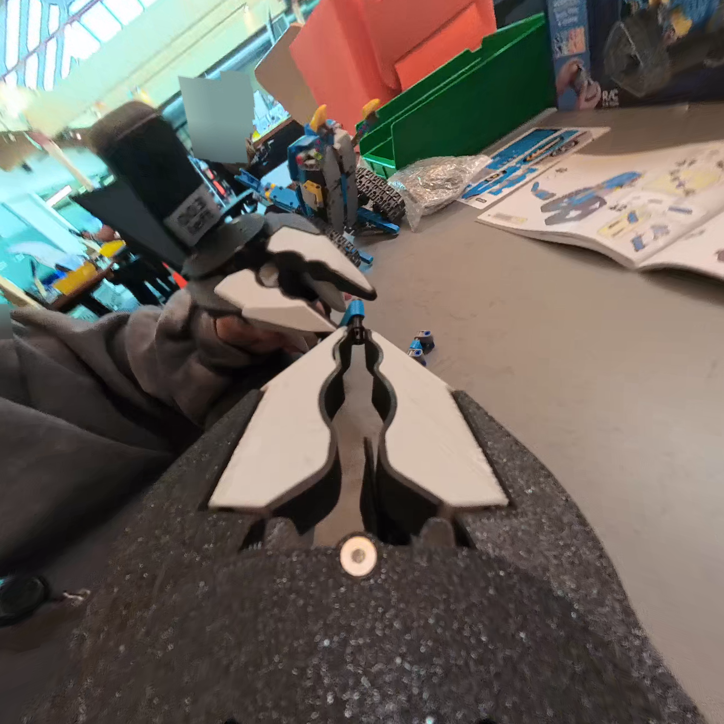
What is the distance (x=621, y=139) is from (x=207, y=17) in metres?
6.922

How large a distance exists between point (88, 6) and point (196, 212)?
23.287 feet

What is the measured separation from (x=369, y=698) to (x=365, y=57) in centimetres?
79.3

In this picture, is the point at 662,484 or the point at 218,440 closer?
the point at 218,440

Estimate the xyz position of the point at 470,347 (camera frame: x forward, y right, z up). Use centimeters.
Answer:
(23.9, 8.5, 1.1)

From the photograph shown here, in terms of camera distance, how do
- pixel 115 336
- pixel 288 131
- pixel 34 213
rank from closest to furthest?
pixel 115 336
pixel 288 131
pixel 34 213

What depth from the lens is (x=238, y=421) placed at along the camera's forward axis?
8.4cm

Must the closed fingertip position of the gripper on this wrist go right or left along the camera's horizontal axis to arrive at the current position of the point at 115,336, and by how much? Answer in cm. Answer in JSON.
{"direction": "left", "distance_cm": 28.6}

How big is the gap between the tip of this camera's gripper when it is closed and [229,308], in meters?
0.089

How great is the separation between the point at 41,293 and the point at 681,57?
4539 mm

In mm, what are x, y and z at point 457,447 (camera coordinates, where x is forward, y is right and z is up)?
(76, 24, -21)

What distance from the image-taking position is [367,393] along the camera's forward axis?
0.846ft

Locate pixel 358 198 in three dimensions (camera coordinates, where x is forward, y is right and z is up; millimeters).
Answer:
(410, -5, 221)

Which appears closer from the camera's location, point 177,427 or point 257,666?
point 257,666

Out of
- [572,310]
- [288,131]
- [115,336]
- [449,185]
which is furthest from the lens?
[288,131]

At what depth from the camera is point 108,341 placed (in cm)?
35.0

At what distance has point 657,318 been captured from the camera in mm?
187

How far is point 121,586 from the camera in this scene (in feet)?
0.168

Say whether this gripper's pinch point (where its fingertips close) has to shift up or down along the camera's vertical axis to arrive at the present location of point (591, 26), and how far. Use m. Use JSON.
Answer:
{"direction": "up", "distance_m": 0.364}

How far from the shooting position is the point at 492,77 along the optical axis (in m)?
0.424

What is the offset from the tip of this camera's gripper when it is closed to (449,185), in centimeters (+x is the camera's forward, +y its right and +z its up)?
(23.3, 11.1, 20.8)

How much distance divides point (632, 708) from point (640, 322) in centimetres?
21.9

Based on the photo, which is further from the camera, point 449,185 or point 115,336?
point 449,185

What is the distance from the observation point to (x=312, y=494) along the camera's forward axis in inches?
2.69

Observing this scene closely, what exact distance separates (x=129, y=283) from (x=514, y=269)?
385.1 cm

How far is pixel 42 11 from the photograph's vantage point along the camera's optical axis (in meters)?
3.918

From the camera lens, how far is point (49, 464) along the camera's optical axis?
0.818 feet
